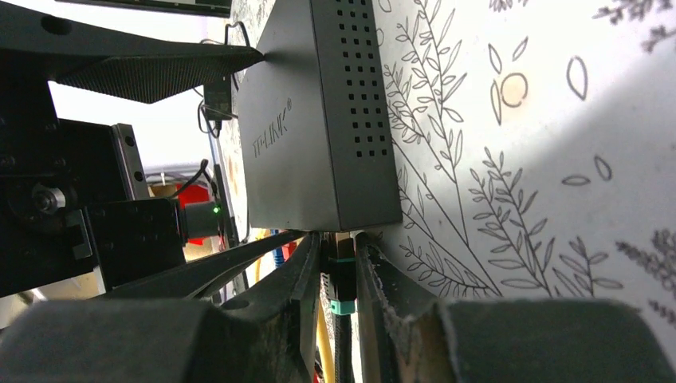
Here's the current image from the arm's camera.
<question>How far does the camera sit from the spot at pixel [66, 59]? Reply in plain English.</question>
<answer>Its depth is about 0.132 metres.</answer>
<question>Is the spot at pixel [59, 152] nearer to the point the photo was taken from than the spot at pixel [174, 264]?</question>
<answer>yes</answer>
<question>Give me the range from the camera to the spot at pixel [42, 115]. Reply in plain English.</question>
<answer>Roughly 0.143 metres from the viewpoint.</answer>
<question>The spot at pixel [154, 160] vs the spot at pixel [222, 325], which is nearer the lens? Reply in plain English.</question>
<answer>Going with the spot at pixel [222, 325].</answer>
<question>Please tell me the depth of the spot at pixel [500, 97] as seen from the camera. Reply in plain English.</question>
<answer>I'd estimate 0.082 metres.</answer>
